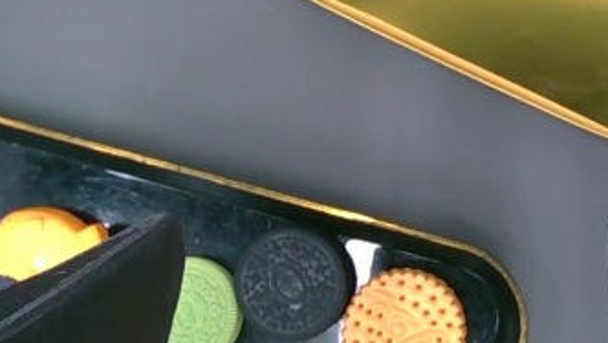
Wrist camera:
Query: If the dark disc at (295,283) stays put, does the gripper need to shift left to align with it? Answer in JSON.
Result: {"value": true}
Query: If the green disc at (206,321) were picked up and set down at the round orange cookie at (405,320), which way would it have moved across the image: left or right? Answer in JSON.
Result: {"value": "right"}
